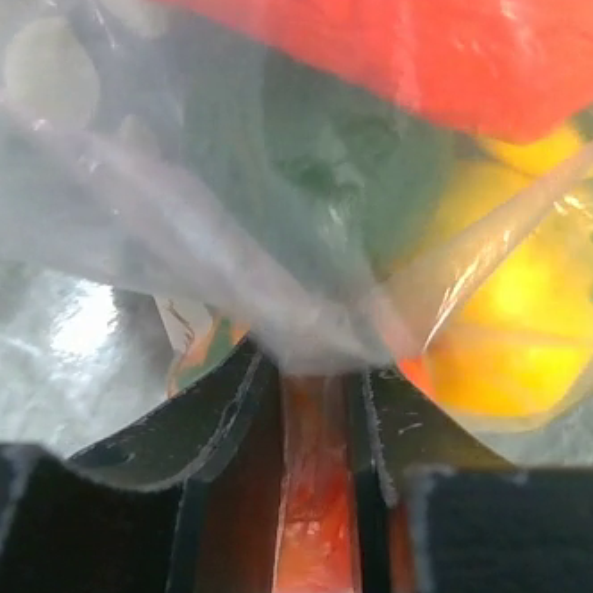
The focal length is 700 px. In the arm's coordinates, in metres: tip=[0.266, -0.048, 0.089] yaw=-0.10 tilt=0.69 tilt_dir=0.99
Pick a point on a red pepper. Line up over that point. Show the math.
Red pepper: at (476, 16)
Where the gripper would land: (241, 237)
Offset right in the image ≈ 0.036 m
Offset up in the image ≈ 0.064 m
Image right, in the arm's axes = (cos(yaw), sin(yaw)) = (cos(-0.10), sin(-0.10)) = (0.995, -0.100)
Image up, in the arm's axes = (-sin(yaw), cos(yaw)) = (0.100, 0.995)
Move = offset right × image right + offset up × image up = 0.036 × (0.995, -0.100) + 0.064 × (0.100, 0.995) = (0.042, 0.060) m
New position = tip + move = (0.266, -0.048) + (0.042, 0.060) = (0.308, 0.012) m
Length of the move = √(0.042² + 0.060²) = 0.073 m
Lined up before the move (within 0.02 m)? 0.073 ≥ 0.02, so no
